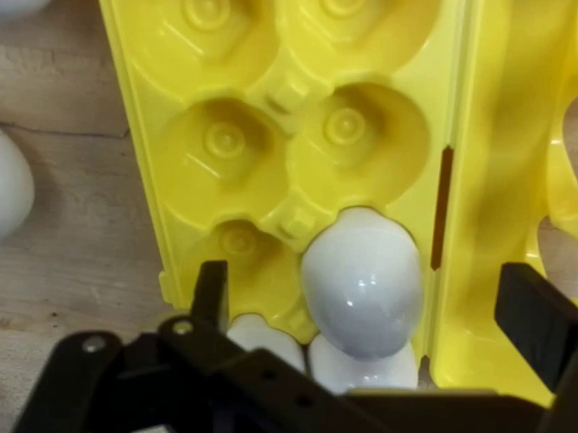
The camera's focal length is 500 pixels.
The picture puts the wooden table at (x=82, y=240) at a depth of 9 in.
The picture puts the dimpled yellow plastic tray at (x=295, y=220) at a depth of 7 in.
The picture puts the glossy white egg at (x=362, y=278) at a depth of 7 in.
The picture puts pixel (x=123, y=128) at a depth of 8 in.
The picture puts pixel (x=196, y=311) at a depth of 5 in.
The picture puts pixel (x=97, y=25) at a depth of 7 in.
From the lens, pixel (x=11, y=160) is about 7 in away.
